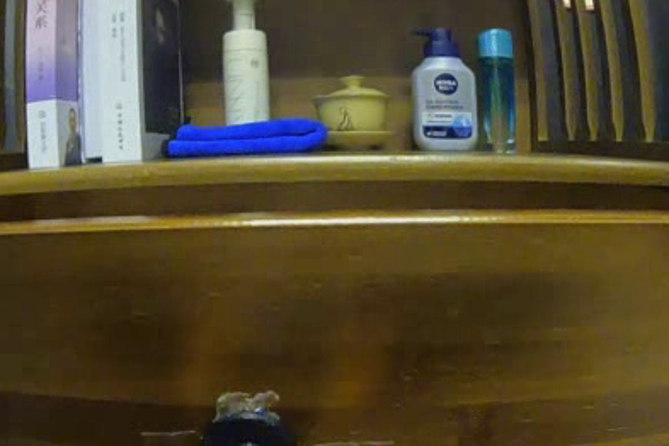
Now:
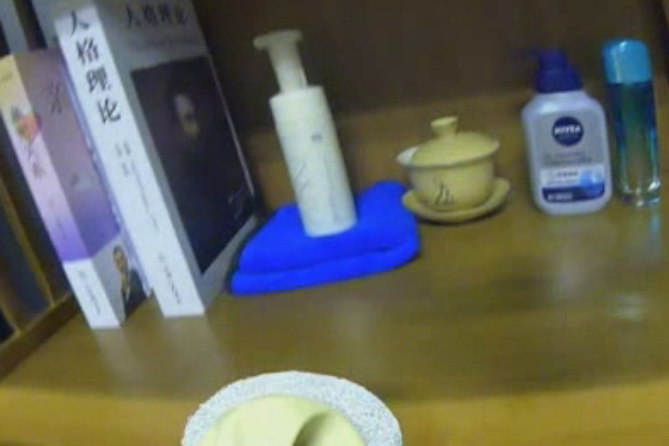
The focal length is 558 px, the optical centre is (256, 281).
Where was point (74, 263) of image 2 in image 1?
[39, 103]
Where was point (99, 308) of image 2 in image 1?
[45, 147]
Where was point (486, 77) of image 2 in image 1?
[383, 62]
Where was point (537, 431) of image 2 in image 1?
[432, 161]
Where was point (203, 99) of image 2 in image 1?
[170, 26]
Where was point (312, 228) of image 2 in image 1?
[238, 122]
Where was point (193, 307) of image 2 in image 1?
[132, 154]
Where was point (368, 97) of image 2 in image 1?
[285, 69]
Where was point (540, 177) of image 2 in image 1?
[422, 118]
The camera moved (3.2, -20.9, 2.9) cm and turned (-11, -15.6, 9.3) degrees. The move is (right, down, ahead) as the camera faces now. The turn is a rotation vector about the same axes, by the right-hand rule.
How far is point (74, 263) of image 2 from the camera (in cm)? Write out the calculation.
Match in image 1: (39, 103)
Lens distortion: too large to triangulate
Depth ~ 38.5 cm
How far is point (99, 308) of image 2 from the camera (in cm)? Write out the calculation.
Match in image 1: (45, 147)
Lens distortion: too large to triangulate
Depth ~ 39.9 cm
